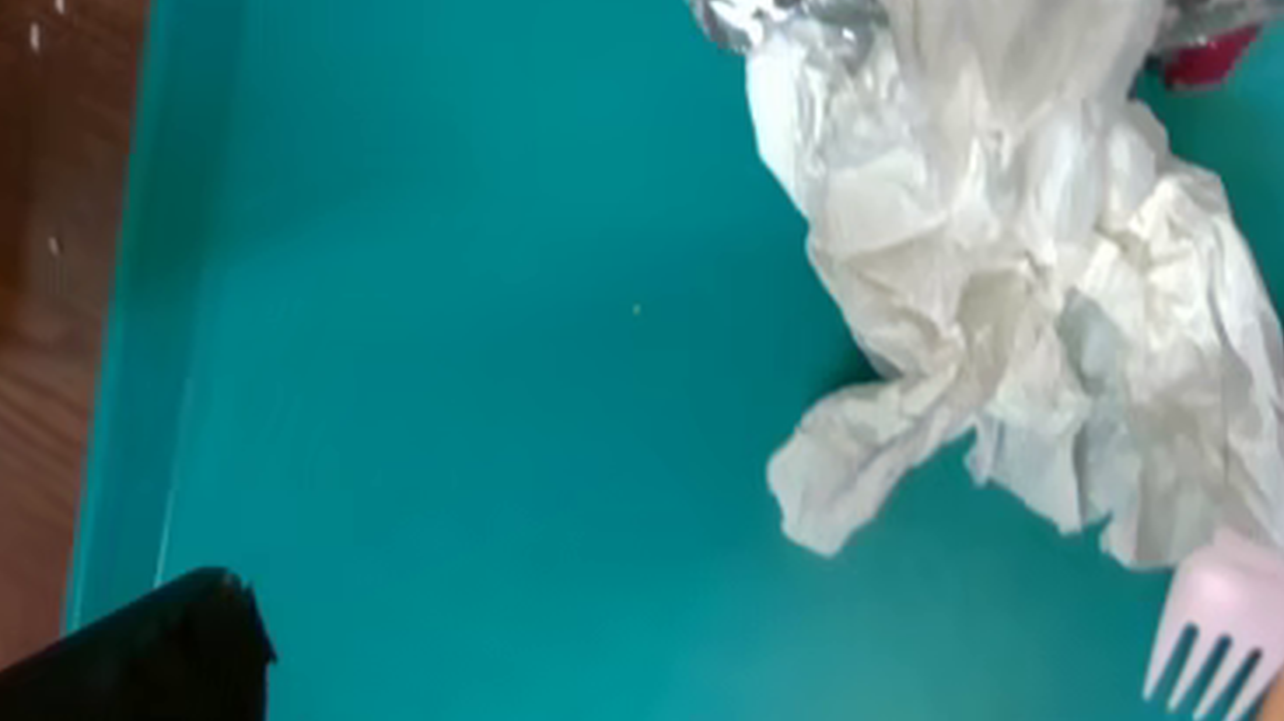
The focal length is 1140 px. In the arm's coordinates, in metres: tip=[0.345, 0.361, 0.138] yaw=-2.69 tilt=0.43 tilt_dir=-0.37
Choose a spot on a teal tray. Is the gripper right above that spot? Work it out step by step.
Teal tray: pixel (477, 344)
Spot straight below the gripper: (979, 348)
Offset right in the picture ~ -0.123 m
Offset up in the picture ~ -0.015 m
Picture right, in the arm's axes = (cos(yaw), sin(yaw)) = (cos(-2.69), sin(-2.69)) = (-0.900, -0.436)
Picture up, in the arm's axes = (-sin(yaw), cos(yaw)) = (0.436, -0.900)
Move = offset right * picture right + offset up * picture up = -0.123 * (-0.900, -0.436) + (-0.015) * (0.436, -0.900) = (0.104, 0.067) m
New position = tip + move = (0.345, 0.361) + (0.104, 0.067) = (0.449, 0.428) m
Distance to move = sqrt(0.104**2 + 0.067**2) = 0.124 m
Lined up (within 0.02 m)? 0.124 >= 0.02, so no
